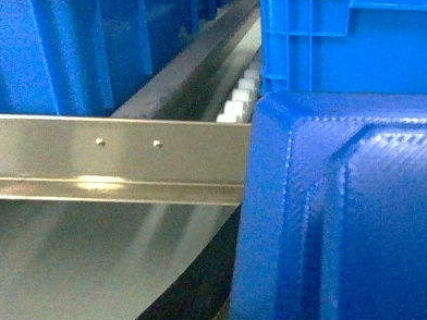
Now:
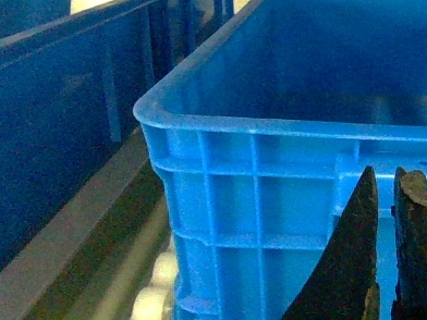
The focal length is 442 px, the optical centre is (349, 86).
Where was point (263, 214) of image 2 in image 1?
[313, 15]
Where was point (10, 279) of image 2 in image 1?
[164, 77]
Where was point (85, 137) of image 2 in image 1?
[182, 23]
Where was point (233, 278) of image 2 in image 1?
[295, 57]
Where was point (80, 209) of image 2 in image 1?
[188, 56]
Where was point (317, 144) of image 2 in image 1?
out of view
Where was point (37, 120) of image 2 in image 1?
out of view
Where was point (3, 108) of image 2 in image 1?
out of view
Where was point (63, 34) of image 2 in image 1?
out of view
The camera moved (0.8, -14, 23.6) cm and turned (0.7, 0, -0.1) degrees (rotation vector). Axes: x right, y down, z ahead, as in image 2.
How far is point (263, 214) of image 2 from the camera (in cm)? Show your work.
Match in image 1: (313, 15)
Lens distortion: small
Corrected for the turn = (313, 15) rotated by (-0.7, 0, 0.1) degrees = (313, 20)
Shift in y = 20 − 214 = -194 px
Pixels from centre = 20 − 86 = -66 px
Depth = (focal length × move down − pixels from centre × move ahead) / shift = (442 × (-14) − (-66) × 23.6) / (-194) = (-6188 − (-1557.6)) / (-194) = -4630.4 / (-194) = 23.9 cm
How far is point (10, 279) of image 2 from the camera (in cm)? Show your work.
Match in image 1: (164, 77)
Lens distortion: small
Corrected for the turn = (164, 77) rotated by (-0.7, 0, 0.1) degrees = (164, 82)
Shift in y = 82 − 279 = -197 px
Pixels from centre = 82 − 86 = -4 px
Depth = (focal length × move down − pixels from centre × move ahead) / shift = (442 × (-14) − (-4) × 23.6) / (-197) = (-6188 − (-94.4)) / (-197) = -6093.6 / (-197) = 30.9 cm
